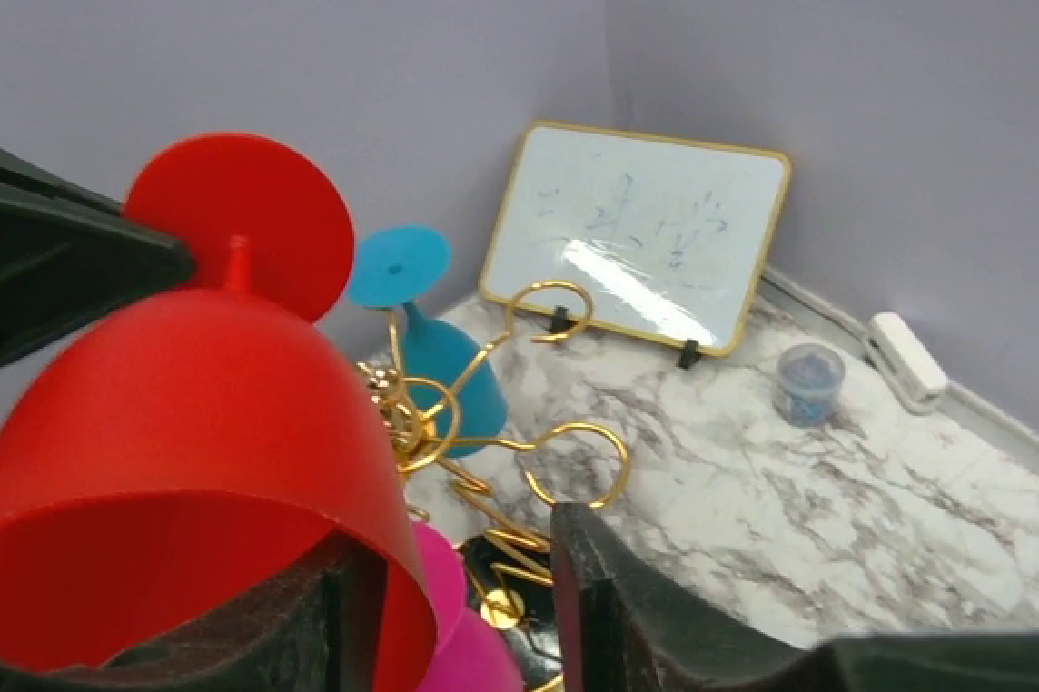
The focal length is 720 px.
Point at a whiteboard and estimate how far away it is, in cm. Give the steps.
Position in the image: (658, 222)
Edges: (508, 194), (763, 259)
Span in the image = sqrt((763 - 508)^2 + (259 - 194)^2) = 263 px
True span ≈ 29.4 cm
Depth = focal length * true span / span in the image = 720 * 29.4 / 263 = 80.5 cm
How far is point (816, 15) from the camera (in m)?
0.592
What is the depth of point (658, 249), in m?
0.750
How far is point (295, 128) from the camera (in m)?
0.669
